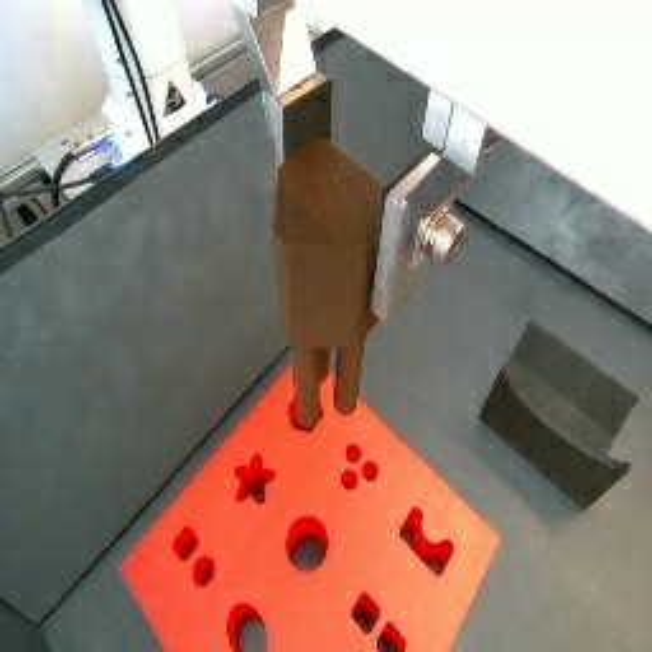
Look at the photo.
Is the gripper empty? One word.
No

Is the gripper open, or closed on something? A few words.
Closed on a brown block

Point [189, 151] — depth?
~42.8 cm.

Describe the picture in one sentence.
A robot gripper holds a brown block with prongs above a red board with variously shaped holes, while a dark grey block with a curved cutout lies on the grey surface to the right.

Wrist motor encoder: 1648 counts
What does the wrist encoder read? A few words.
1648 counts

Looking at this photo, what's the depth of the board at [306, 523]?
~36.1 cm.

